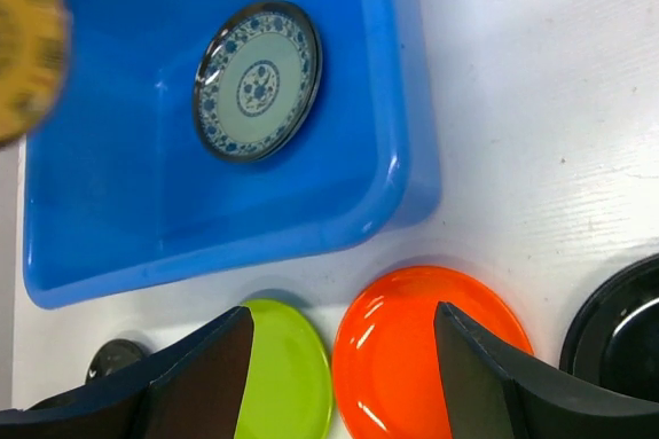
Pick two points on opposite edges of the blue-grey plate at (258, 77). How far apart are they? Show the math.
Actual size ≈ 14.8 cm
Opposite edges: (220, 156), (295, 5)
Size in pixels = √((295 - 220)² + (156 - 5)²) = 169 px
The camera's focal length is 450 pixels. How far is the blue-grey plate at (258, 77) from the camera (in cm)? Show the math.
Distance = focal length × actual size / size in pixels = 450 × 14.8 / 169 = 39.4 cm
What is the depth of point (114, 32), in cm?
46.7
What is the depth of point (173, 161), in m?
0.50
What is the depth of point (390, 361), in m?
0.33
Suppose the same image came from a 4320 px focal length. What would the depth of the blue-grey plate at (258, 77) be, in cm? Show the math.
Distance = focal length × actual size / size in pixels = 4320 × 14.8 / 169 = 378.3 cm
